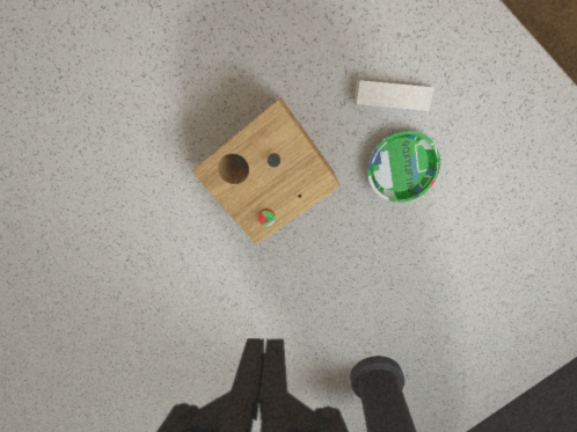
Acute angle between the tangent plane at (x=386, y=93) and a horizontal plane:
0°
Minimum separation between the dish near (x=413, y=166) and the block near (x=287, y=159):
42 millimeters
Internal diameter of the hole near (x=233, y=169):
34 millimeters
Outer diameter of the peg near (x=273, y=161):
14 millimeters
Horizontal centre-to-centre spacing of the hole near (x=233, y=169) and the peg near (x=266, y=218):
65 millimeters
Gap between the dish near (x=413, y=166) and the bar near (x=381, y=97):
24 millimeters
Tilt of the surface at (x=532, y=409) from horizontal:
90°
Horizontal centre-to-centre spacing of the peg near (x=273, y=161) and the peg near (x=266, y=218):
66 millimeters
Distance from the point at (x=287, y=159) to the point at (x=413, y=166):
179 millimeters
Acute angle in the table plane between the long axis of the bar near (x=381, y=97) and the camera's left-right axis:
5°
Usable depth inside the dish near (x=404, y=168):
15 millimeters
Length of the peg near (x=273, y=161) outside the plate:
7 millimeters
